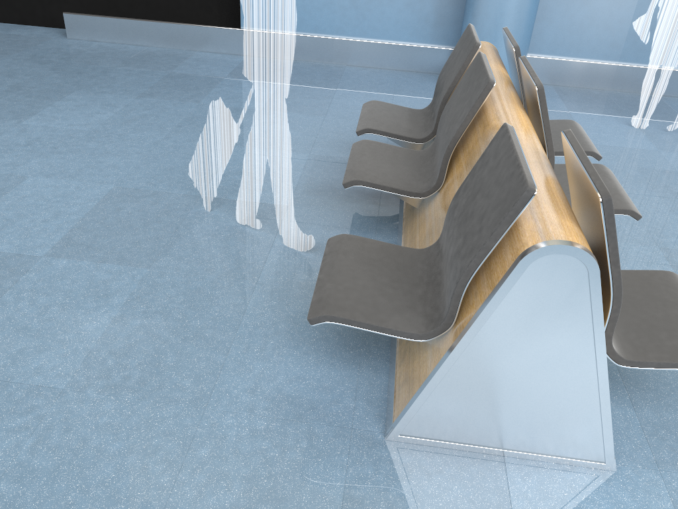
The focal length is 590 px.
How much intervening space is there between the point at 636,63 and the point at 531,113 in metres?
3.52

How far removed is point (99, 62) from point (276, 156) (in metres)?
3.46

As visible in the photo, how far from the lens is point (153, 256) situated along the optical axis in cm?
271

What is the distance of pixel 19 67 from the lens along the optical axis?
16.3ft

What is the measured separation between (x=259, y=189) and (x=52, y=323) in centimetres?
107

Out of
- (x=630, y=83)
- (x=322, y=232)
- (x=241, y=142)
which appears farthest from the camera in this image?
(x=630, y=83)

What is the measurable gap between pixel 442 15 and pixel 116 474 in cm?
492

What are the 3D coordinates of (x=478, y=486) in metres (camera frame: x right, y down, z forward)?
(0.42, 0.70, 1.77)

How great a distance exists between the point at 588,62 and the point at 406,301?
4.55 m

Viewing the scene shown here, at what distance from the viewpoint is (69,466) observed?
1.74m

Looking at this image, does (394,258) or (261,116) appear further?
(261,116)

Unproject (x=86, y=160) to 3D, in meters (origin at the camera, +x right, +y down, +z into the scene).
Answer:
(-1.52, -0.57, 3.53)

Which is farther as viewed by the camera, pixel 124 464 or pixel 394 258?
pixel 394 258

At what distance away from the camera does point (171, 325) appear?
230 cm

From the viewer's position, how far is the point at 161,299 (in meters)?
2.44

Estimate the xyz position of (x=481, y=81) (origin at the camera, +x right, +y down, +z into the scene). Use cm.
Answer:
(58, -71, 241)

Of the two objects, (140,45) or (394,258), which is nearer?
(394,258)

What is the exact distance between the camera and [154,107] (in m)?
4.37

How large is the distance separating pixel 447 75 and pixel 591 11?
9.65 feet

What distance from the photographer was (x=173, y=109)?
4.37m

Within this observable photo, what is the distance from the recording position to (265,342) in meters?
2.25

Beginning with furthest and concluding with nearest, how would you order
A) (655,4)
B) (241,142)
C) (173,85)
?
1. (173,85)
2. (655,4)
3. (241,142)

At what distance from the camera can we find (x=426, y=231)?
250 cm
